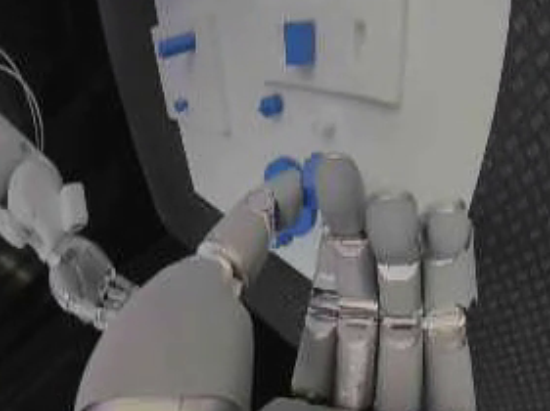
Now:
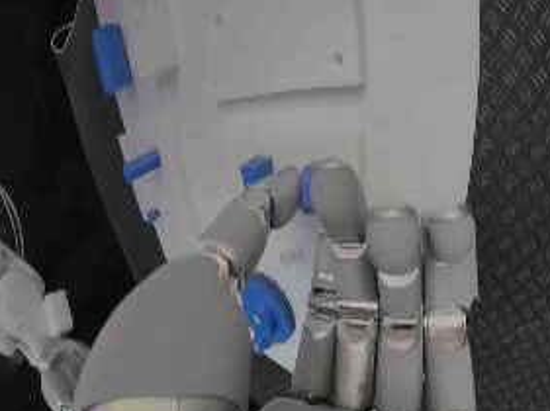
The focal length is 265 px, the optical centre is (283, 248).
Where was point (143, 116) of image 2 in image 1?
[181, 1]
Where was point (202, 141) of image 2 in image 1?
[242, 18]
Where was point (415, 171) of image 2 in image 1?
[455, 37]
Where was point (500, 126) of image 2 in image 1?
[535, 7]
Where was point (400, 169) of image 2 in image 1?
[440, 35]
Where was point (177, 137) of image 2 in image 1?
[215, 18]
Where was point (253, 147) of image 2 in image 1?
[297, 15]
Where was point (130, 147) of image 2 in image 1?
[163, 34]
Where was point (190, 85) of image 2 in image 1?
out of view
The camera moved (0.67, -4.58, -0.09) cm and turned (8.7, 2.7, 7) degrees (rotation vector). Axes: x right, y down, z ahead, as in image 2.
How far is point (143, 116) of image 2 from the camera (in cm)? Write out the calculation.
Match in image 1: (181, 1)
Lens distortion: too large to triangulate
Estimated depth ≈ 25.4 cm
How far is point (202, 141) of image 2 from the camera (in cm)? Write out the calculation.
Match in image 1: (242, 18)
Lens distortion: too large to triangulate
Estimated depth ≈ 20.3 cm
